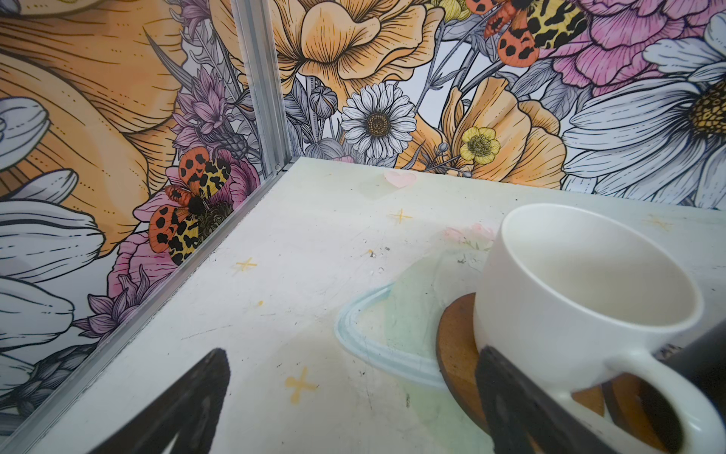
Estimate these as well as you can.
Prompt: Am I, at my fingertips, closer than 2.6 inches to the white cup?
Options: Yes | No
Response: No

